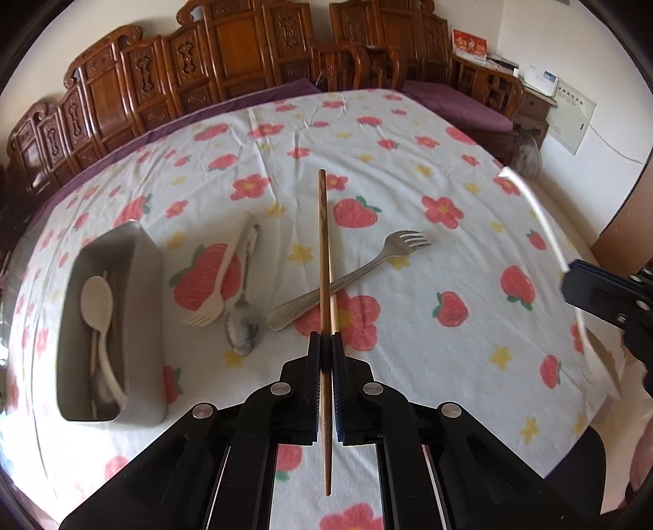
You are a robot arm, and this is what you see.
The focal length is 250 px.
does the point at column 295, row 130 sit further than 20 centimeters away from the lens Yes.
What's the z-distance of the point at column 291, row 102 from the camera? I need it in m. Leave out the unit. 0.486
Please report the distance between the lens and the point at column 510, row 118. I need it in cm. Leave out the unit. 76.0
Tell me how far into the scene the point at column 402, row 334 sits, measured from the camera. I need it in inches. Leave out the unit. 7.7
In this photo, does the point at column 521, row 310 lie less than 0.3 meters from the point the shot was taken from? Yes.
